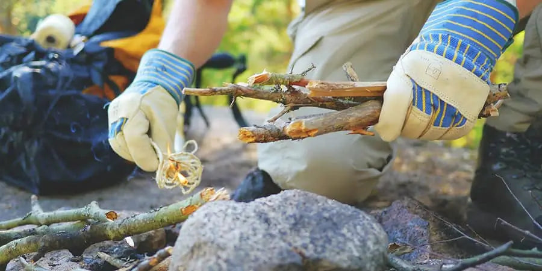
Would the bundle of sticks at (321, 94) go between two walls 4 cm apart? nope
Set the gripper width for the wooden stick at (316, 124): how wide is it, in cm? approximately 3 cm
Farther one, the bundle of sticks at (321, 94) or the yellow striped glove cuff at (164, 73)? the yellow striped glove cuff
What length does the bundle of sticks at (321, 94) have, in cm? approximately 47 cm
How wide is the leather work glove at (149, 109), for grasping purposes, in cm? approximately 11 cm
